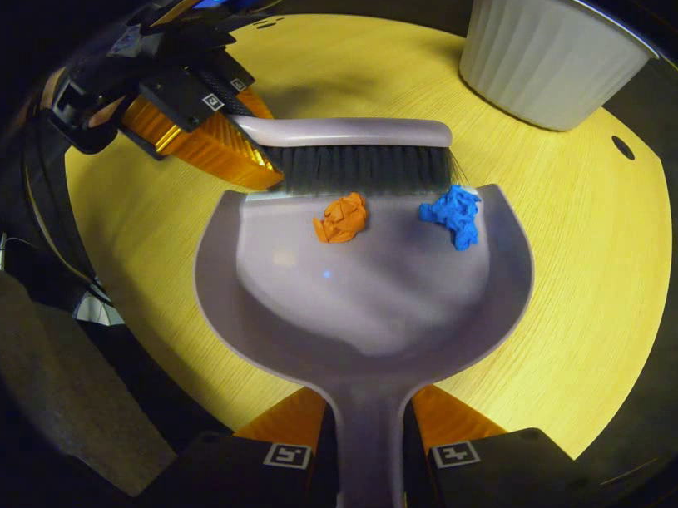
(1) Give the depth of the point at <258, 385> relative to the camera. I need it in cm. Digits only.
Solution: 17.3
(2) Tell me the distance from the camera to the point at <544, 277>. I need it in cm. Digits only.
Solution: 16.8
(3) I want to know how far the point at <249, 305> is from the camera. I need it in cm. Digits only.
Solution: 16.2
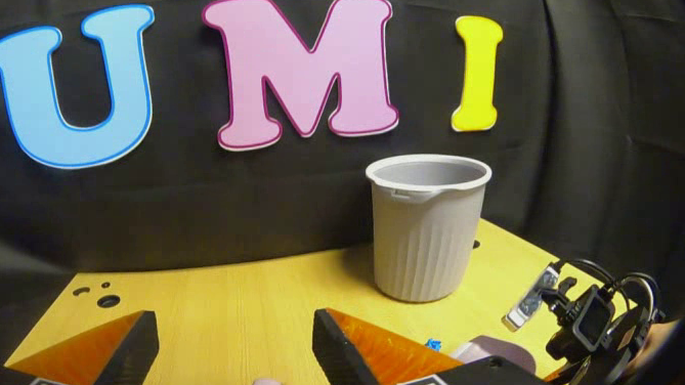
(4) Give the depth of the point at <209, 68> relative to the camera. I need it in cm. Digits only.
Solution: 45.2
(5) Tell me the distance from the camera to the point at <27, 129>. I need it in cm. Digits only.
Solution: 34.9
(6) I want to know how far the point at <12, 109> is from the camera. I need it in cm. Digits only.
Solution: 32.2
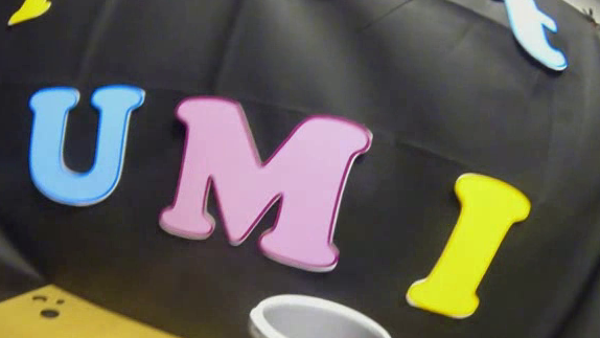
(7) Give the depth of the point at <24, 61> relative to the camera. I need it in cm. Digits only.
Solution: 66.3
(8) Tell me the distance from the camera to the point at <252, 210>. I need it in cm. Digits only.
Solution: 60.5
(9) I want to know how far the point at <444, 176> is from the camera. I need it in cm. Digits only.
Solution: 56.5
